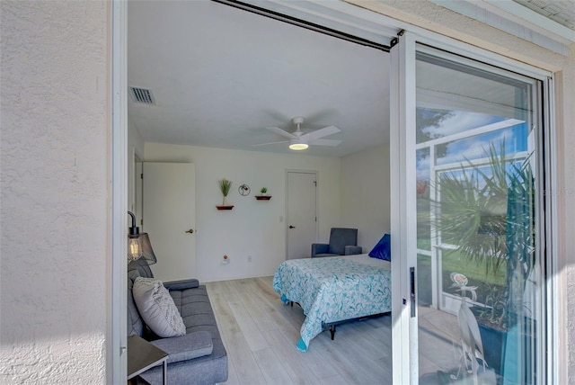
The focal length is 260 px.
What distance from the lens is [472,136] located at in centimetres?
130

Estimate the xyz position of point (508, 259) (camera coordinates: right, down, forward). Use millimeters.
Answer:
(1193, 362, 1398)

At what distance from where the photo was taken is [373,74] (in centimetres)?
204

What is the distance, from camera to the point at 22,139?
2.01 ft

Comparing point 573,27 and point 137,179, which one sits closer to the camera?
point 573,27

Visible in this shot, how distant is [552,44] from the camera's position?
4.65 feet

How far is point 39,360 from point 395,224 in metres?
1.21

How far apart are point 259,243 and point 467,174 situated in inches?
164

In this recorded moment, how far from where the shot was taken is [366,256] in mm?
3914

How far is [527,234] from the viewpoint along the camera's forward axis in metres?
1.45

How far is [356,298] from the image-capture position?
276cm

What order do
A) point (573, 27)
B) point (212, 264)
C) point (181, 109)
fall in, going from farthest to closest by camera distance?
point (212, 264) → point (181, 109) → point (573, 27)

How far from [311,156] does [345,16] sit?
4.44m

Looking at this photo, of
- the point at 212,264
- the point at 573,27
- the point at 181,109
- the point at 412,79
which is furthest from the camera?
the point at 212,264

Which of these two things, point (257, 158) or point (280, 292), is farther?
point (257, 158)

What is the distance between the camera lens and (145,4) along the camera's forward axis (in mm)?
1308

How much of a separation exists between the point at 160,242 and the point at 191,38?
11.2 ft

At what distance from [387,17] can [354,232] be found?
14.1ft

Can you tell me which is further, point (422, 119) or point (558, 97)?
point (558, 97)

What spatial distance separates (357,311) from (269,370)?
1.10m

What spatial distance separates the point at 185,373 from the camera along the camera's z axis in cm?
155

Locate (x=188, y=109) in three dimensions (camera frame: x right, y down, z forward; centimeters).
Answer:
(-108, -90, 280)

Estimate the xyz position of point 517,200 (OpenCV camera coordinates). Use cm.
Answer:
(128, 4, 143)
